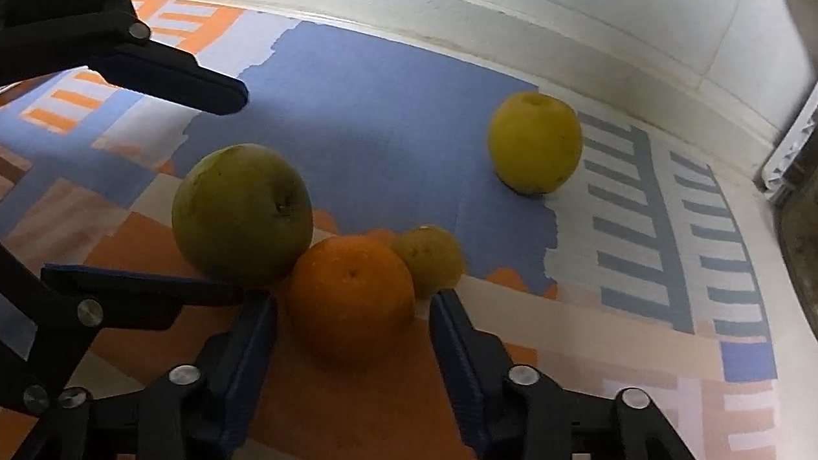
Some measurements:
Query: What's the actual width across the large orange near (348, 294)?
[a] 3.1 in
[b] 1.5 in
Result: [b]
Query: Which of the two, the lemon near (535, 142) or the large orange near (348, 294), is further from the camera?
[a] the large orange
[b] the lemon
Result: [b]
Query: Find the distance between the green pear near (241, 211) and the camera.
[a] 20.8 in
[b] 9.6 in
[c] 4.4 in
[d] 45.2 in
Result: [c]
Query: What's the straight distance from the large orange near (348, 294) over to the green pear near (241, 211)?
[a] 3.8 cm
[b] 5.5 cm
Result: [a]
